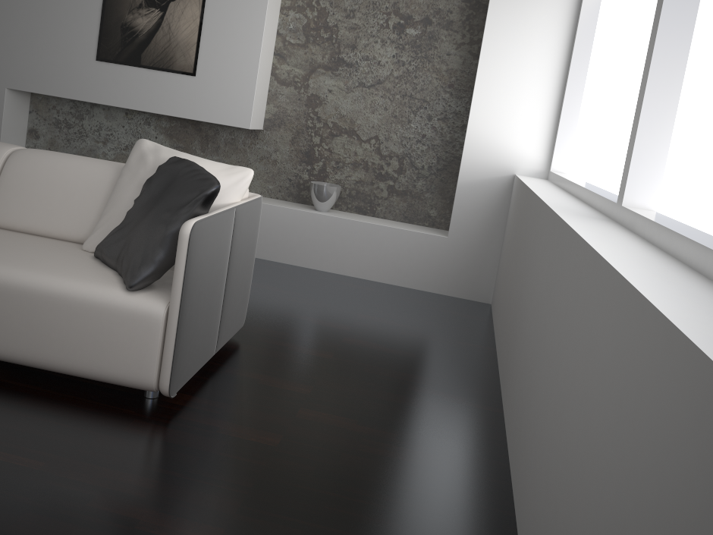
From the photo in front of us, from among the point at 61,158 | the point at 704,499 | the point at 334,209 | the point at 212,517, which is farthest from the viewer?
the point at 334,209

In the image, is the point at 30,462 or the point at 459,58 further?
the point at 459,58

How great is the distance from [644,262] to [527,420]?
32.9 inches

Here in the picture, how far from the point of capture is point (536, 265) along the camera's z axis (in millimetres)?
2497

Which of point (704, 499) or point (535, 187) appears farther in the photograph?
point (535, 187)

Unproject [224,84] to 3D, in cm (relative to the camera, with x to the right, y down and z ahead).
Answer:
(-90, -125, 447)

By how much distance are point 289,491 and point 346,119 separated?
314cm

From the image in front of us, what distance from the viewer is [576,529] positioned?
133 cm

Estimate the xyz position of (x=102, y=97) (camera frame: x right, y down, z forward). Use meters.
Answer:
(-1.80, -1.20, 4.63)

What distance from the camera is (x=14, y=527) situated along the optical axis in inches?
66.1

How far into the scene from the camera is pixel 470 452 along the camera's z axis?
2404 millimetres

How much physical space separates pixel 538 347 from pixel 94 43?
3.87 m

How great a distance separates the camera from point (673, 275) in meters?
1.35

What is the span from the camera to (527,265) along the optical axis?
9.13 ft

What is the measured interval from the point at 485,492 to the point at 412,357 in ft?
3.62

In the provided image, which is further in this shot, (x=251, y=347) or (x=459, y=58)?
(x=459, y=58)

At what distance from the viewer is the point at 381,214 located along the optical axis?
4.74 metres

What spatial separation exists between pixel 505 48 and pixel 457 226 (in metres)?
1.19

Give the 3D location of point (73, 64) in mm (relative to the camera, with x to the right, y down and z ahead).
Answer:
(-2008, -1435, 4620)

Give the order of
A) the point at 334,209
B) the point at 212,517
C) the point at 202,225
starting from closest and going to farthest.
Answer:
the point at 212,517
the point at 202,225
the point at 334,209

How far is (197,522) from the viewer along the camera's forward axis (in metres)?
1.80

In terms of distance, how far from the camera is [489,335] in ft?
12.4

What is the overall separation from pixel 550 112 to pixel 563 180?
30.7 inches
